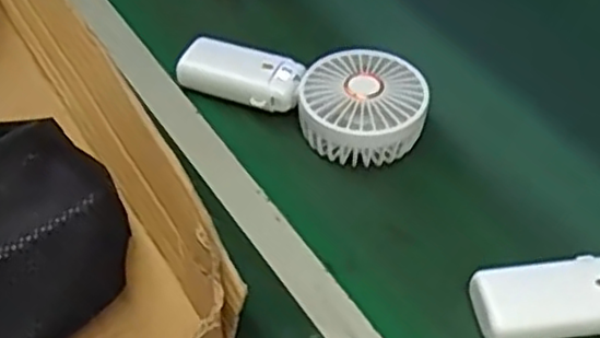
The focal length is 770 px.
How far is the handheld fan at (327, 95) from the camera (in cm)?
57.2
